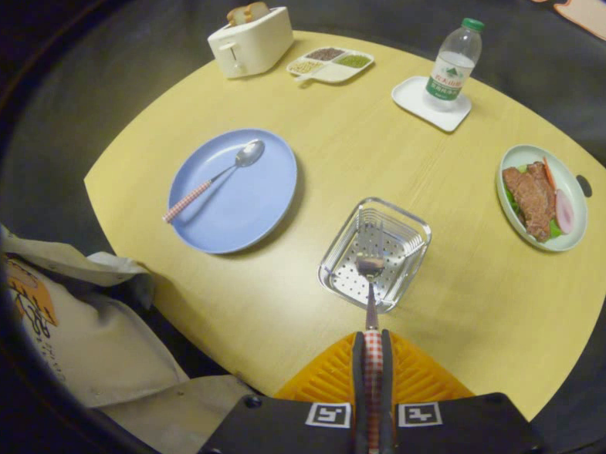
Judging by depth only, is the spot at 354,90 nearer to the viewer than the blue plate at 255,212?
no
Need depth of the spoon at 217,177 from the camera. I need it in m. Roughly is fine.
0.36 metres or so.
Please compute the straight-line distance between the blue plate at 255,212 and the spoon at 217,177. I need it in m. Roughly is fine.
Around 0.09 metres, point to point.
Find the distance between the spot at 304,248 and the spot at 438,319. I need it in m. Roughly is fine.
I'd say 0.20 metres.
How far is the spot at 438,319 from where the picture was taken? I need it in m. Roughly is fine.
Maybe 0.26 metres.
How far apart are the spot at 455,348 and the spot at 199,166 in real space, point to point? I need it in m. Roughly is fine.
Close to 0.49 metres.
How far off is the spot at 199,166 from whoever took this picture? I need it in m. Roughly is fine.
It's roughly 0.39 metres from the lens.
